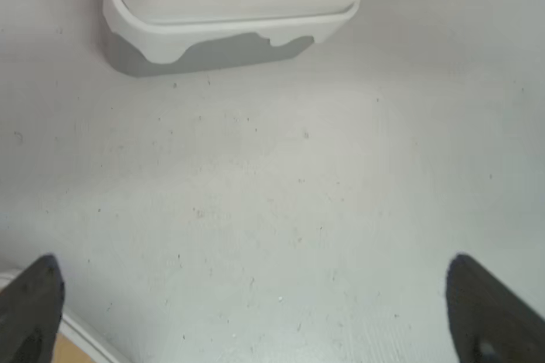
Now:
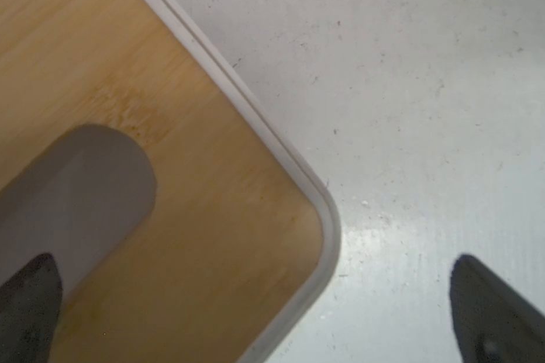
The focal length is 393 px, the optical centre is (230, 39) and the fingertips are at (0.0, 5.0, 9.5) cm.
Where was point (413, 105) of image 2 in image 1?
[235, 300]
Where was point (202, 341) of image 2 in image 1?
out of view
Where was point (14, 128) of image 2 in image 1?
out of view
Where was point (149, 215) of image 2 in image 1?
out of view
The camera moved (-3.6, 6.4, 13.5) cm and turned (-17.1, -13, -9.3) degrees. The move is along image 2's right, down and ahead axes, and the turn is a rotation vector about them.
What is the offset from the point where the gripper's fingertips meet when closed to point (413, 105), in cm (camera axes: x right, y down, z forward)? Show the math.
Match in image 1: (235, 300)
Lens distortion: small
Corrected for the turn = (235, 300) rotated by (17.1, 13, 9.3) degrees = (290, 163)
Parallax in x = 290 - 413 = -123 px
Pixels from centre = 290 - 230 = 60 px
Depth = (focal length · move right - pixels from centre · move ahead) / parallax = (393 · (-3.6) - 60 · 13.5) / (-123) = (-1414.8 - 810) / (-123) = -2224.8 / (-123) = 18.1 cm
Right of the camera ≈ 8.3 cm
Down from the camera ≈ 2.8 cm
From the fingertips = (right, down, depth) - fingertips = (8.3, 2.8, 18.1) - (0.0, 5.0, 9.5) = (8.3, -2.2, 8.6) cm
Between the fingers? no
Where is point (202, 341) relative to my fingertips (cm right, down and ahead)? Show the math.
Match in image 1: out of view, so can't triangulate
Depth ≈ 11.8 cm
Right of the camera ≈ -0.9 cm
Down from the camera ≈ 8.5 cm
From the fingertips = (right, down, depth) - fingertips = (-0.9, 8.5, 11.8) - (0.0, 5.0, 9.5) = (-0.9, 3.5, 2.3) cm
Between the fingers? no
